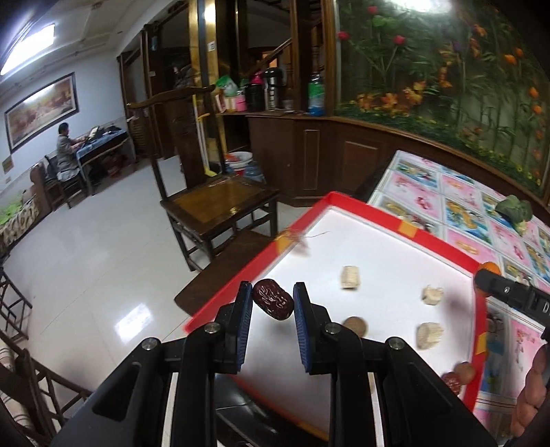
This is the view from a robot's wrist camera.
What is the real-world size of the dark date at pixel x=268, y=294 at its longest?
approximately 1.1 inches

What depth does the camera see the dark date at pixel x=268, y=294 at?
approximately 4.8 inches

